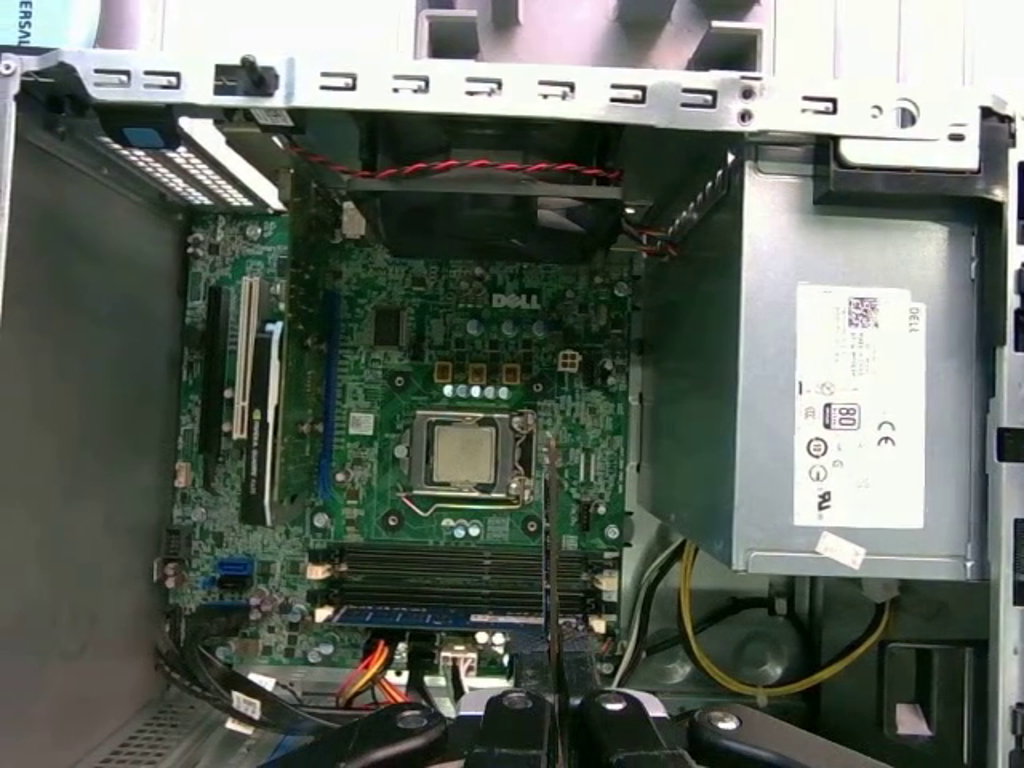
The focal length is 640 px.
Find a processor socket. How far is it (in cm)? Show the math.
Position in the image: (468, 455)
Edges: (408, 457), (535, 457)
Size in the image = 535 - 408 = 127 px
Physical size ≈ 6.7 cm
Distance = focal length × physical size / size in the image = 640 × 6.7 / 127 = 33.8 cm
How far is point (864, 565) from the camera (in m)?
0.20
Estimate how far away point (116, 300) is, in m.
0.29
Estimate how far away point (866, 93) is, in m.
0.19
